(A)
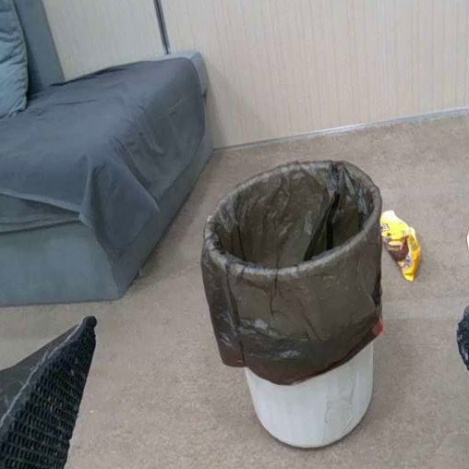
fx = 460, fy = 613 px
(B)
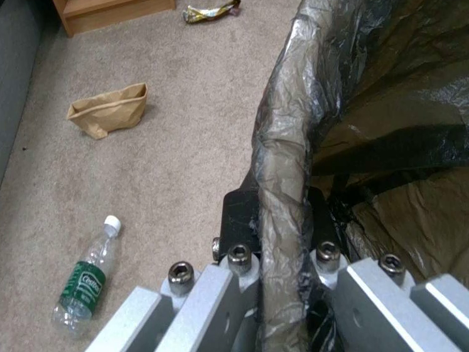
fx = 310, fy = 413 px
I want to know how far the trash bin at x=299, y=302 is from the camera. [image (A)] 552 millimetres
